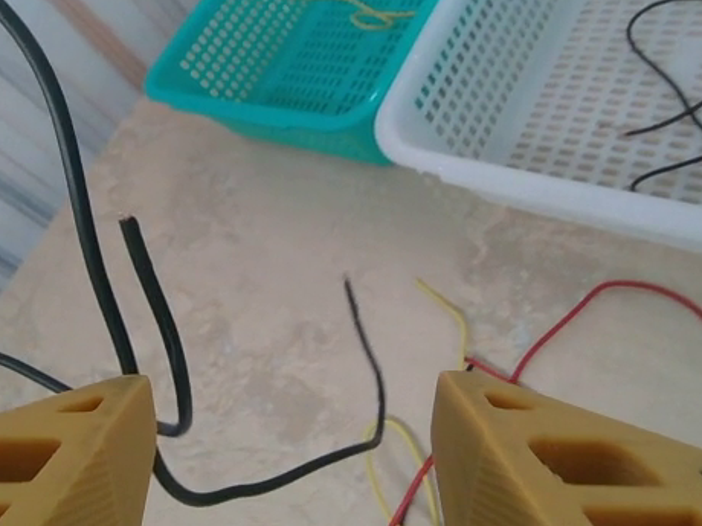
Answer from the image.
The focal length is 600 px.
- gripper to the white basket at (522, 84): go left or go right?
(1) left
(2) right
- 2
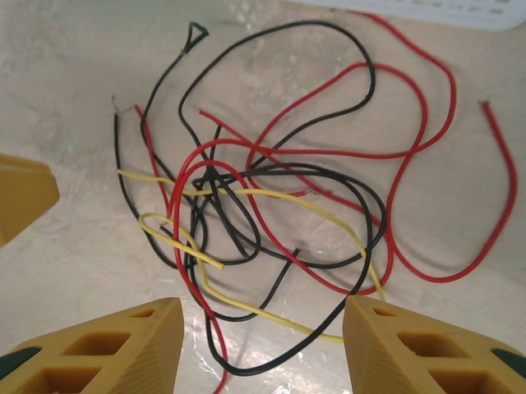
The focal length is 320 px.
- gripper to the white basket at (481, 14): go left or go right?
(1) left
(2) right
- 2
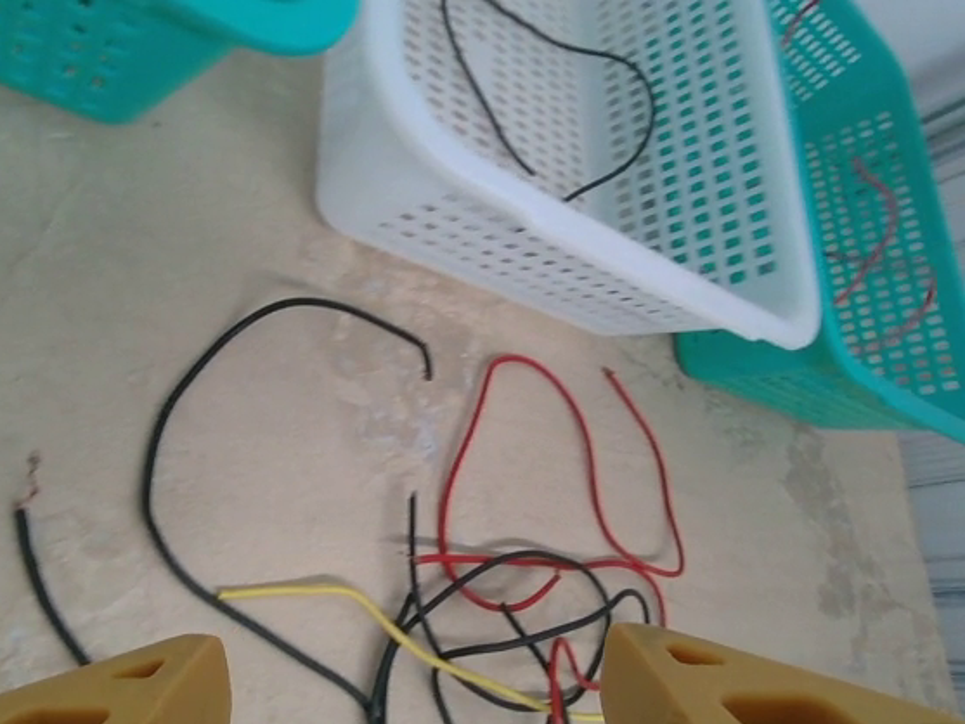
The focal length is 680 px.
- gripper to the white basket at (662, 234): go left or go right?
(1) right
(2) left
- 1
